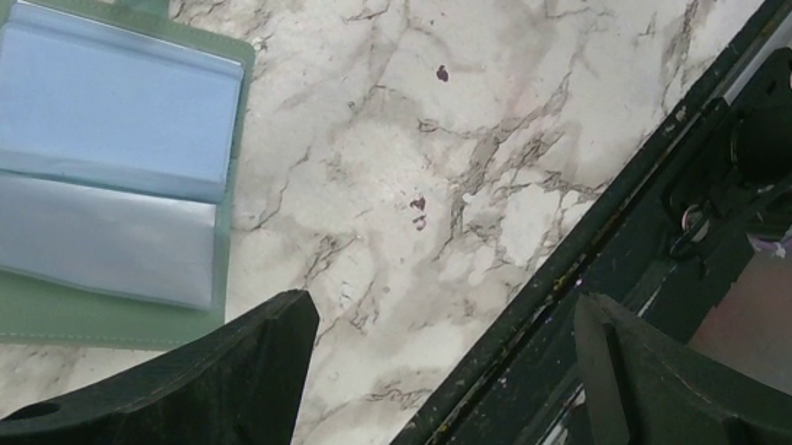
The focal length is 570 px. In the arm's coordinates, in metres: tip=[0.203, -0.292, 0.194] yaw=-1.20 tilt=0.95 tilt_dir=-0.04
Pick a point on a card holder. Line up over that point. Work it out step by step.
Card holder: at (118, 170)
Where the gripper would land: (292, 261)
Error right in the image ≈ -0.080 m
Error up in the image ≈ 0.045 m
Image right, in the arm's axes = (cos(yaw), sin(yaw)) = (cos(-1.20), sin(-1.20)) = (0.362, -0.932)
Image up, in the arm's axes = (-sin(yaw), cos(yaw)) = (0.932, 0.362)
Move = error right × image right + error up × image up = -0.080 × (0.362, -0.932) + 0.045 × (0.932, 0.362) = (0.013, 0.091) m
Target = tip + move = (0.203, -0.292) + (0.013, 0.091) = (0.216, -0.201) m
Length of the move = √(0.013² + 0.091²) = 0.092 m
Already lined up (within 0.02 m)? 0.092 ≥ 0.02, so no
